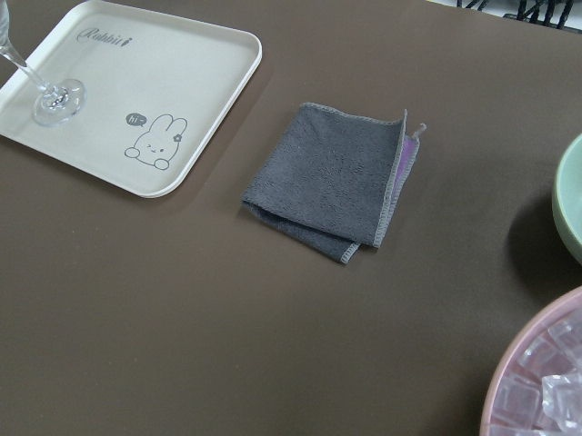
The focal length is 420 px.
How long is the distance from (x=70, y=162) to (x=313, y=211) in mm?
277

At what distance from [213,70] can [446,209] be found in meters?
0.30

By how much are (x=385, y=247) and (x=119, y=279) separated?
0.783ft

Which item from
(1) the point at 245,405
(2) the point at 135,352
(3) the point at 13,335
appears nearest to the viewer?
(1) the point at 245,405

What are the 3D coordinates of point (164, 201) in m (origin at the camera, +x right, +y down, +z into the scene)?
(-0.125, -0.015, 0.411)

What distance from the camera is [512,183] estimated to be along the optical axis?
0.34 m

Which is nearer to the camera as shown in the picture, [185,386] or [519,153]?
[185,386]

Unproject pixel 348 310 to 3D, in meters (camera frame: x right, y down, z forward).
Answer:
(0.044, 0.073, 0.329)

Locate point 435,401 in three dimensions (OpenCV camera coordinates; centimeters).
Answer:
(9.9, 12.8, 29.0)

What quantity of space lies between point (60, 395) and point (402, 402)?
0.28m

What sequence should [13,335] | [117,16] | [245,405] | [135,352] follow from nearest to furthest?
[245,405]
[135,352]
[13,335]
[117,16]

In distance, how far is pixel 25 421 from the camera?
0.34m

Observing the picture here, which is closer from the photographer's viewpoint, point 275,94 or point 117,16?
point 275,94

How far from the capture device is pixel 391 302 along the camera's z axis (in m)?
0.32

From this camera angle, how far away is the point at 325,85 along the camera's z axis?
0.43 meters

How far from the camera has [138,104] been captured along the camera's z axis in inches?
18.68

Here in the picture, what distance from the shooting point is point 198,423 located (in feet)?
1.04

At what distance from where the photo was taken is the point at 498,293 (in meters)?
0.31

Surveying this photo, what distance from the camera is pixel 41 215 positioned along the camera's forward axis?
436 mm

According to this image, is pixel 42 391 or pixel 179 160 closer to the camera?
pixel 42 391

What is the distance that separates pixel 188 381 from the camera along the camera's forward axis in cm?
33.1

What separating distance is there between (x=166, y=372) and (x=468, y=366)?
0.23 metres

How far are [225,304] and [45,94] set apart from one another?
355 mm
